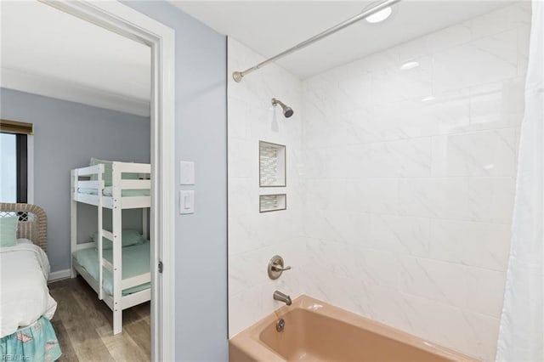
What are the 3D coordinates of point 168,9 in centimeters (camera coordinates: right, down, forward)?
(-50, -84, 122)

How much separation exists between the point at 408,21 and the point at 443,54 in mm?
278

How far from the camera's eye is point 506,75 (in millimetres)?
1234

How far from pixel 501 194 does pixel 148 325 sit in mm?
2787

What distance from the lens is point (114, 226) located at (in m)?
2.17

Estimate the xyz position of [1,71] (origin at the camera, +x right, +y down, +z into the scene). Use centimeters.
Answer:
(-264, -107, 244)

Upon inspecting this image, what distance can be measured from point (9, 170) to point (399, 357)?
433 centimetres

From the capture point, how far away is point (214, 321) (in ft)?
4.67

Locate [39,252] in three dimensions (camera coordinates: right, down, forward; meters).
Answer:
(-2.53, 0.78, 2.71)

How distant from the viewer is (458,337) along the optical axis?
53.6 inches

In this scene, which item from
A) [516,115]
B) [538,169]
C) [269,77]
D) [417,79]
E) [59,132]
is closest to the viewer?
[538,169]

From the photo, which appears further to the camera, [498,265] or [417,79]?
[417,79]

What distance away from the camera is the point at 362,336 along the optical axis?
63.9 inches

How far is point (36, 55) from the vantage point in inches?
82.8

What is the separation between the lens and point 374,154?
1.67 metres

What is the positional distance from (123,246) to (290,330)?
2.59 m

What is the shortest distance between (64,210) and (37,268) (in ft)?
4.68

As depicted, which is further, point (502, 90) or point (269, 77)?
point (269, 77)

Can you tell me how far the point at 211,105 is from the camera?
1.41 meters

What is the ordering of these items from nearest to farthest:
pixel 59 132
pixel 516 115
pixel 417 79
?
pixel 516 115, pixel 417 79, pixel 59 132

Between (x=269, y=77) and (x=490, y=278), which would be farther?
(x=269, y=77)

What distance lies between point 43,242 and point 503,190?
436 cm

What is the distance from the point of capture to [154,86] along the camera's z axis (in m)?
1.21
